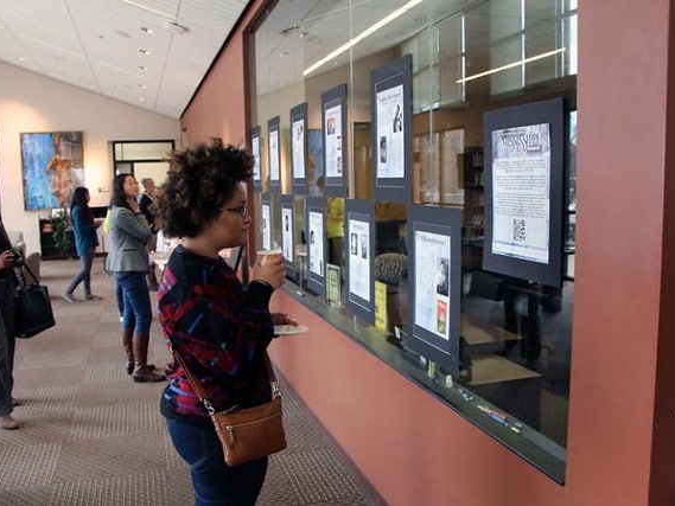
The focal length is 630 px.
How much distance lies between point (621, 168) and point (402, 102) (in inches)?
45.0

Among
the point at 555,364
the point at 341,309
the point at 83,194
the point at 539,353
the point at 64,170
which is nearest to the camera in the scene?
the point at 555,364

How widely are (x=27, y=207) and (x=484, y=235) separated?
13.0 m

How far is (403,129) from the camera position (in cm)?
230

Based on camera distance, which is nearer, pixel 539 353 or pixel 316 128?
pixel 539 353

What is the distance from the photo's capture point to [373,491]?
278 centimetres

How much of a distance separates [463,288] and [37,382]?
388 centimetres

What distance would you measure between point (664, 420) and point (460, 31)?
5.67ft

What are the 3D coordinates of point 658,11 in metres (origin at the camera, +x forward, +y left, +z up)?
(1.16, -0.58, 0.44)

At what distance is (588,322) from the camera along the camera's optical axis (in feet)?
4.50

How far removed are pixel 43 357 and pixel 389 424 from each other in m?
3.94

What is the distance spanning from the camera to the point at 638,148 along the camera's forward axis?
121 centimetres

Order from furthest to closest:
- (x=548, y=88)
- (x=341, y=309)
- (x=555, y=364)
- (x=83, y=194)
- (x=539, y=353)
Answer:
(x=83, y=194) → (x=341, y=309) → (x=539, y=353) → (x=555, y=364) → (x=548, y=88)

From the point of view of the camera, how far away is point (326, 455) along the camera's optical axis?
3332 millimetres

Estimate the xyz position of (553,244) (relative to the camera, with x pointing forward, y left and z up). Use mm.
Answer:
(1527, -518, 20)

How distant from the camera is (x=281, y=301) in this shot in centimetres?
437

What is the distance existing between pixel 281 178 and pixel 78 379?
2231 millimetres

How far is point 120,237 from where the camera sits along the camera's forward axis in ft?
14.2

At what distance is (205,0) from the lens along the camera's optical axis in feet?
15.8

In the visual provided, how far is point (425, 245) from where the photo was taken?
2140 millimetres

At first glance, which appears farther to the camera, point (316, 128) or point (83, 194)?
point (83, 194)

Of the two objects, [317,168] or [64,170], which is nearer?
[317,168]

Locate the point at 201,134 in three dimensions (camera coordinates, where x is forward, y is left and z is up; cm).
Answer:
(979, 212, 184)
